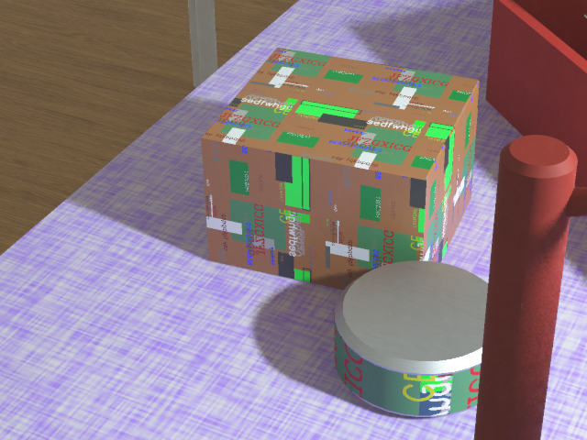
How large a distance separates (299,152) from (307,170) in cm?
1.0

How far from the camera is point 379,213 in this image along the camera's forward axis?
63.7cm

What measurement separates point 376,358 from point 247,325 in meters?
0.095

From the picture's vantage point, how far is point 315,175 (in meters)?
0.638

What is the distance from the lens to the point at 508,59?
79.8 centimetres

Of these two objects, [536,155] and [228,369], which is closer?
[536,155]

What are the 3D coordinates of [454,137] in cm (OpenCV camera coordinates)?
(8.4, -4.3, 66.0)

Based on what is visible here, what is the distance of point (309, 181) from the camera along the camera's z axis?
0.642 m

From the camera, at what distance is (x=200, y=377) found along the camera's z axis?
0.619 meters

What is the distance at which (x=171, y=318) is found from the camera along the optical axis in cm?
65.7

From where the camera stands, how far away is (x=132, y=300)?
67.0 centimetres

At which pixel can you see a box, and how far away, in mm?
(338, 168), 630 mm

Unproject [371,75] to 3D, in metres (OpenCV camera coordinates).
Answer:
(0.044, -0.081, 0.702)

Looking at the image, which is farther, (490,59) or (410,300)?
(490,59)

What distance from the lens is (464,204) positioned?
0.727m

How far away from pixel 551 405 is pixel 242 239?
7.38 inches

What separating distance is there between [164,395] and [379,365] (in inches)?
4.24

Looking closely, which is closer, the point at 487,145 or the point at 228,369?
the point at 228,369
